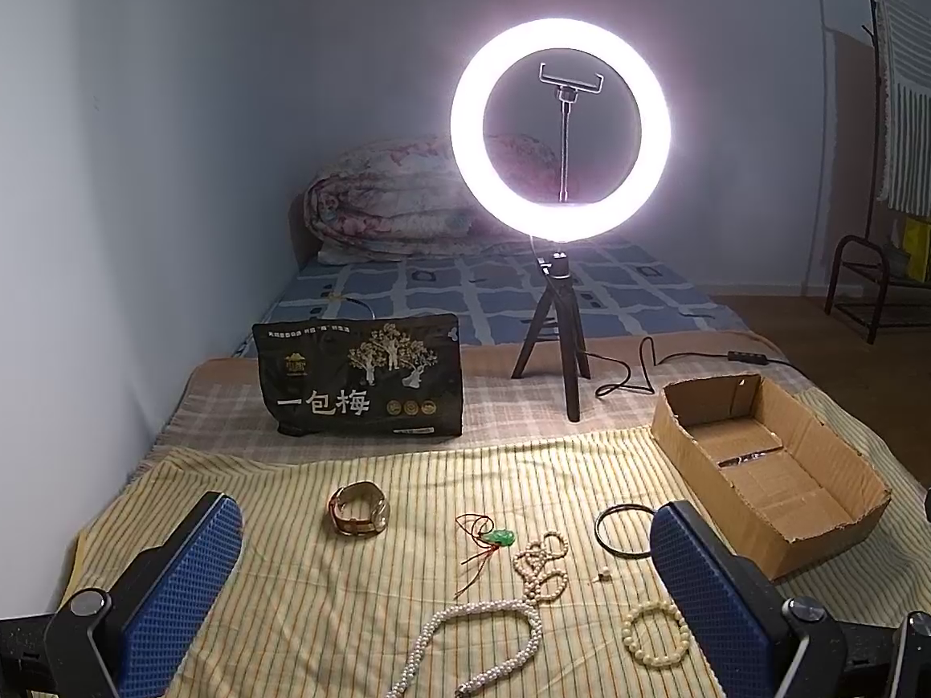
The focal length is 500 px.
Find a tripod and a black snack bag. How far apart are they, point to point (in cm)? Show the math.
Tripod: pixel (557, 295), depth ≈ 59.4 cm
Black snack bag: pixel (329, 376), depth ≈ 56.0 cm
Offset in the image plane ≈ 28.8 cm
Depth offset = 59.4 - 56.0 = 3.4 cm
Straight-line distance = √(offset in the image plane² + depth offset²) = √(28.8² + 3.4²) = 29.0 cm
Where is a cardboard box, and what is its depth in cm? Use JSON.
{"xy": [781, 484], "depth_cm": 43.4}
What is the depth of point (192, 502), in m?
0.466
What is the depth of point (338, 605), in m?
0.364
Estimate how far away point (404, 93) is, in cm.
158.5
